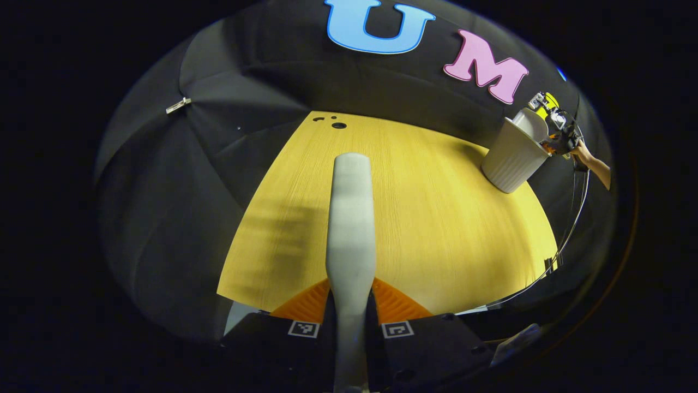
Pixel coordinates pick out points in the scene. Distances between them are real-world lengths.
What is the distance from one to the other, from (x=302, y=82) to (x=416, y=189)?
615mm

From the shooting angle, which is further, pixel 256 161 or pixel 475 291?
pixel 256 161

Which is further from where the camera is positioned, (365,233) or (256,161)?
(256,161)

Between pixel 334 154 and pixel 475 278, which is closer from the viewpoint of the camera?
pixel 475 278

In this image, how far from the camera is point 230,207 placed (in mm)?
584

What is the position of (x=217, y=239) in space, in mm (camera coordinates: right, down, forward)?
(-519, 177, 530)

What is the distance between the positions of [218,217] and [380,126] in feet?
2.498

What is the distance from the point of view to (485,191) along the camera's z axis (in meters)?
0.461

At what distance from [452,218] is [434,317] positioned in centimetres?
37.8

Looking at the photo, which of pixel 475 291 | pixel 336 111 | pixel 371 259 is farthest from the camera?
pixel 336 111

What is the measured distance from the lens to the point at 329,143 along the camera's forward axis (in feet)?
1.709

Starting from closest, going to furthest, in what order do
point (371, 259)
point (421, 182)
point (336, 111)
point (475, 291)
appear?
point (371, 259), point (475, 291), point (421, 182), point (336, 111)

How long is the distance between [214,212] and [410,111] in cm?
90.0

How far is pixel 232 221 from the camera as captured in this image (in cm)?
60.8

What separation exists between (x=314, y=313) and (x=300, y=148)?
1.621 feet

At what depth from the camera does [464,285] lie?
259 mm

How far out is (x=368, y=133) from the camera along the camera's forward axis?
1.944 ft

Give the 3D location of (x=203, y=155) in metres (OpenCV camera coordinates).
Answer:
(-0.478, -0.166, 0.406)

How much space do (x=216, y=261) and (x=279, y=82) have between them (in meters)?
0.867

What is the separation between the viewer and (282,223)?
1.034 ft

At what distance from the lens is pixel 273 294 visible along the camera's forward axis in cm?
22.3

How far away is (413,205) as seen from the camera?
1.274ft

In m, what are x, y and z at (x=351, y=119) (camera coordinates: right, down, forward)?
(0.011, -0.381, 0.662)
